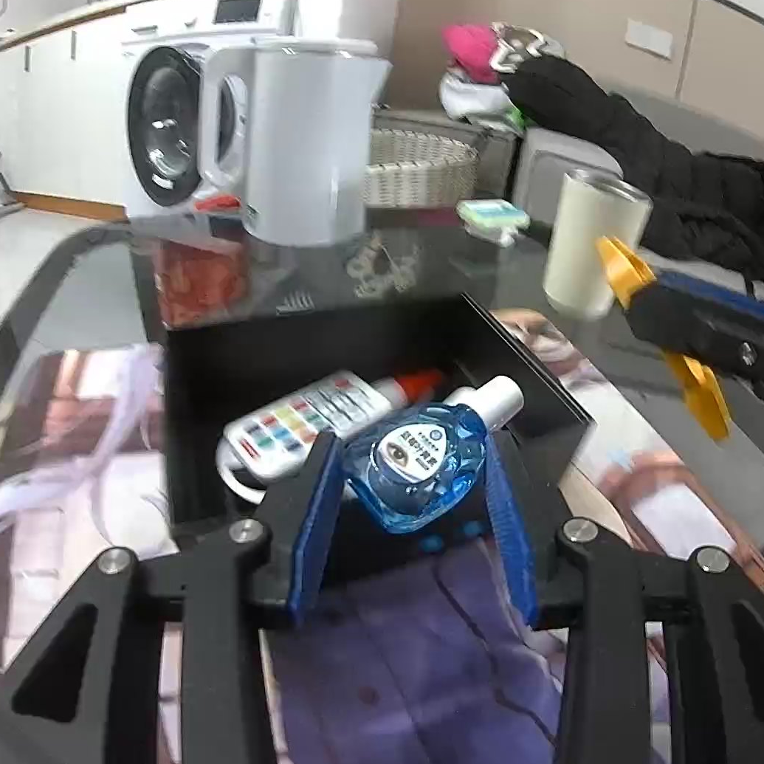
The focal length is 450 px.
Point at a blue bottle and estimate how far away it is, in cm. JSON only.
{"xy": [419, 460], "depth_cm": 11.2}
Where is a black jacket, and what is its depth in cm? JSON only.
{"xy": [735, 214], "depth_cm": 95.1}
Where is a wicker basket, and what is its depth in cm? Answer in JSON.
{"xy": [415, 167], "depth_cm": 90.7}
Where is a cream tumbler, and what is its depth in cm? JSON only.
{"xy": [596, 204], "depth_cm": 35.5}
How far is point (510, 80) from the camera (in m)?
1.008
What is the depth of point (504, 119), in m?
1.163
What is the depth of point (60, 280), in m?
0.373
